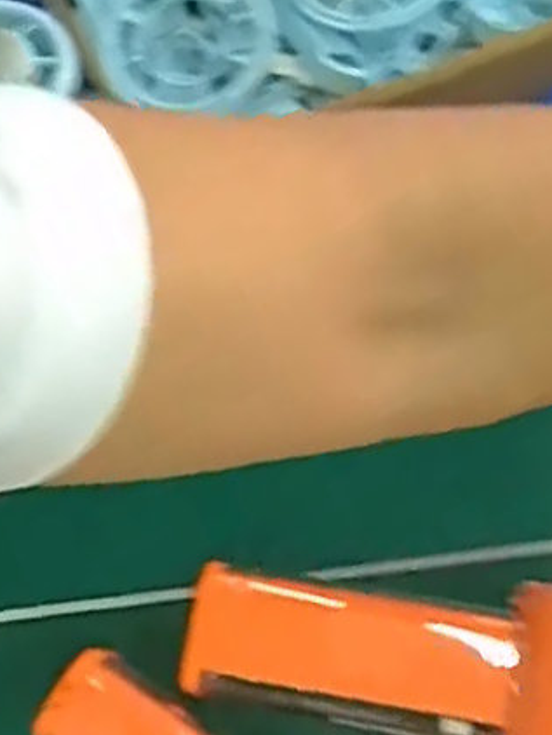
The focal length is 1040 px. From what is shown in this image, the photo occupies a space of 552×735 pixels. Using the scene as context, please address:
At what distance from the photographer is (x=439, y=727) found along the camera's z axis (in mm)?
331

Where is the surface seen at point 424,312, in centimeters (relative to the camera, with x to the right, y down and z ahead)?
(2.9, -1.1, 20.3)

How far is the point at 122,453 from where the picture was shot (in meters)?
0.19

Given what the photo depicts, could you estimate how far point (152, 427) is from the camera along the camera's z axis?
0.623 feet

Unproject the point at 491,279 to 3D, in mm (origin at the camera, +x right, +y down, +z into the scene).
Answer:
(43, -18, 205)

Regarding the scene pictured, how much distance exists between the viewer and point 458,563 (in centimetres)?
37.6

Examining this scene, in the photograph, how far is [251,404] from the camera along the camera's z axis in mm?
197

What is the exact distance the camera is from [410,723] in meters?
0.33

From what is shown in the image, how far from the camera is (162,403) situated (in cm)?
18.8

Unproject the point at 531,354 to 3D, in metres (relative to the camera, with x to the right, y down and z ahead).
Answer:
(0.054, -0.003, 0.218)

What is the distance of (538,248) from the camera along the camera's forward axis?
206 millimetres

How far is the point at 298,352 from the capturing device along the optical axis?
0.639ft
